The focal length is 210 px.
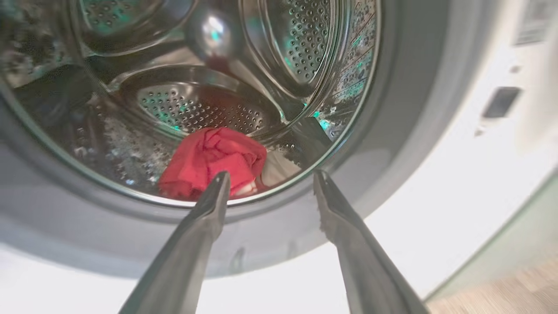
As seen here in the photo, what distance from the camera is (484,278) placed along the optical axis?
369 mm

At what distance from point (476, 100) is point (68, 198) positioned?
31.7 centimetres

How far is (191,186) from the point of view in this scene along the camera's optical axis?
0.277 meters

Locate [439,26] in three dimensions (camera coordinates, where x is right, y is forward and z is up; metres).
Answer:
(0.085, 0.108, 0.065)

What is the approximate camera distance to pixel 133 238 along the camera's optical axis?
7.46 inches

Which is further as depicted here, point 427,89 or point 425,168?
point 425,168

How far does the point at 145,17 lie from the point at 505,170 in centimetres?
51.0

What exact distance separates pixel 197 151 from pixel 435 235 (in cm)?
30.0

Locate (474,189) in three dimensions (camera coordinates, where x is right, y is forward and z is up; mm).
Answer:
(168, 176, -33)

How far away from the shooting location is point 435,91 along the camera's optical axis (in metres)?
0.123

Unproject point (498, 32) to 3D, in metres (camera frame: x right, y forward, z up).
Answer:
(0.121, 0.109, 0.065)

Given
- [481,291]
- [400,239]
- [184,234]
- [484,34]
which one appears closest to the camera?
[184,234]

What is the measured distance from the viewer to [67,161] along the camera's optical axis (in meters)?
0.193

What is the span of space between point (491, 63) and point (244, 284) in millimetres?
283

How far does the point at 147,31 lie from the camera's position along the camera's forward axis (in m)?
0.371

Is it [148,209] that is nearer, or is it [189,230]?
[189,230]

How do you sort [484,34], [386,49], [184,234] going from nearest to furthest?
[184,234] < [484,34] < [386,49]

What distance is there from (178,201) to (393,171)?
0.229m

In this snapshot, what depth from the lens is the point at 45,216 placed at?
0.488ft

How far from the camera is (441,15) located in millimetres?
105

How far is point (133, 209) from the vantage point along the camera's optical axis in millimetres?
217

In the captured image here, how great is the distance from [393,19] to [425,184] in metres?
0.131

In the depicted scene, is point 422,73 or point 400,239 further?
point 400,239
